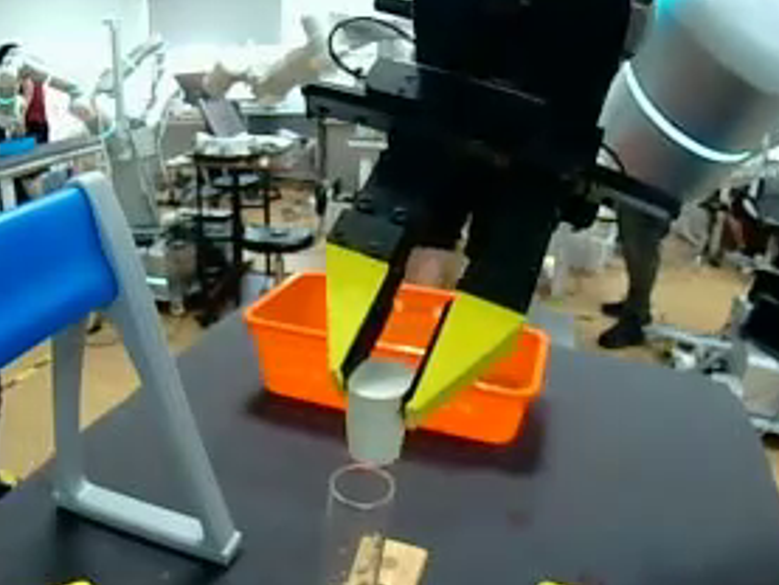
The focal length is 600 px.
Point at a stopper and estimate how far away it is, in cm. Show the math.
Position in the image: (381, 414)
Endpoints: (365, 462), (385, 360)
Size in pixels = sqrt((385 - 365)^2 + (462 - 360)^2) = 104 px
Actual size: about 2.9 cm
Distance from the camera = focal length * actual size / size in pixels = 600 * 2.9 / 104 = 16.7 cm
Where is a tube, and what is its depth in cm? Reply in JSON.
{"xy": [358, 530], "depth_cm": 18.0}
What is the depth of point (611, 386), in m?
0.638
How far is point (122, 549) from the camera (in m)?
0.428
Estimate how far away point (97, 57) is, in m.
5.219
